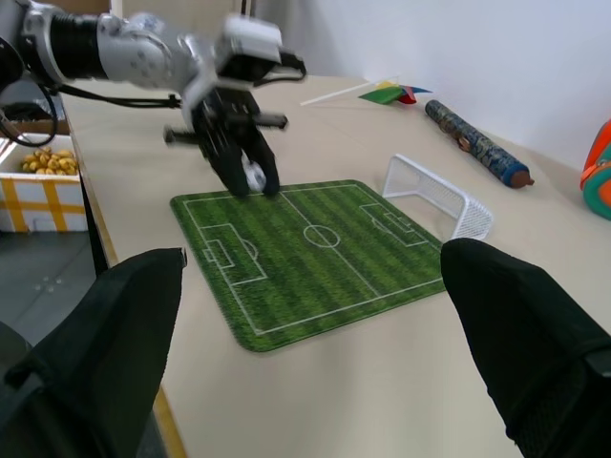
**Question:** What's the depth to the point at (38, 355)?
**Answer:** About 5.5 centimetres.

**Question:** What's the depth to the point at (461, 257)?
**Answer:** About 9.2 centimetres.

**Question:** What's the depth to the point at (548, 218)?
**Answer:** About 49.7 centimetres.

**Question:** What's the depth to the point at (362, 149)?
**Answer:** About 60.0 centimetres.

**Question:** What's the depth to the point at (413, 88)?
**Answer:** About 96.4 centimetres.

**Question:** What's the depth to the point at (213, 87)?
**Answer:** About 30.1 centimetres.

